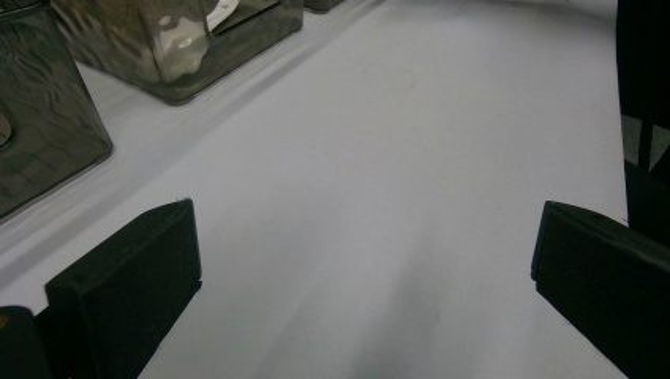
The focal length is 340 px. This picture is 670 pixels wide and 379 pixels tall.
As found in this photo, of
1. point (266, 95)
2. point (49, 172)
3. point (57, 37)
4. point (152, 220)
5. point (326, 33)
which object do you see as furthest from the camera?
point (326, 33)

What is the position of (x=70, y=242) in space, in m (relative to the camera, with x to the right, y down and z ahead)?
(-0.117, 0.023, 0.151)

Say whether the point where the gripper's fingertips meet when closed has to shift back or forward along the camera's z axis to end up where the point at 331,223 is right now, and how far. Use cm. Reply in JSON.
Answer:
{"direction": "forward", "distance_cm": 5.8}

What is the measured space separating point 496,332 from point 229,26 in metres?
0.230

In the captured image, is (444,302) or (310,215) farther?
(310,215)

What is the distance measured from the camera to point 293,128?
21.6cm

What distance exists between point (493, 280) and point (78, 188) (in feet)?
0.681

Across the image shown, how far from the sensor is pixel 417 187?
195mm

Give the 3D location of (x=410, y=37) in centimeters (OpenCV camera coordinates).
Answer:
(6.9, -14.1, 31.6)

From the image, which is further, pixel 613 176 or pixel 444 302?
pixel 613 176

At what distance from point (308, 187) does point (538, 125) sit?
0.580ft

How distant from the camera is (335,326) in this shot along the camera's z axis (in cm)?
14.0

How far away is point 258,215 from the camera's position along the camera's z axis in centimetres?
17.1

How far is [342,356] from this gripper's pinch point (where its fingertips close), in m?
0.060

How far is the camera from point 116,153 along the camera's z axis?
0.187 metres

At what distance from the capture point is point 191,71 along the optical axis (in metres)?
0.211

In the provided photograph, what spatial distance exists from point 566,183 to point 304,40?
22.4 centimetres

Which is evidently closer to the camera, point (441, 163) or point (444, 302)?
point (444, 302)

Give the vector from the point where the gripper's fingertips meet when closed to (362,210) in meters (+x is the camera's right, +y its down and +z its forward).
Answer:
(0.005, 0.004, 0.066)

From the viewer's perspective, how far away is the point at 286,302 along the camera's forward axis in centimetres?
14.4

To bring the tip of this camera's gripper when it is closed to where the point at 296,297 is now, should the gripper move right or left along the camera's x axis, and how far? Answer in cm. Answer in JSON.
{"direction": "left", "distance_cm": 2.6}

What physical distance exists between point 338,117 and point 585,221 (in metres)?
0.174

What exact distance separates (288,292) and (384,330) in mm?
43

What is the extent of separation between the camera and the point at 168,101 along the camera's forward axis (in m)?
0.215

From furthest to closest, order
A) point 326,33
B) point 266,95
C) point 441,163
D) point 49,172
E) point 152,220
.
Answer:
1. point 326,33
2. point 266,95
3. point 441,163
4. point 49,172
5. point 152,220

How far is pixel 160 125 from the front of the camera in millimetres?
205

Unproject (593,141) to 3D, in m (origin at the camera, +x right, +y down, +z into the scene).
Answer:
(0.182, -0.034, 0.240)
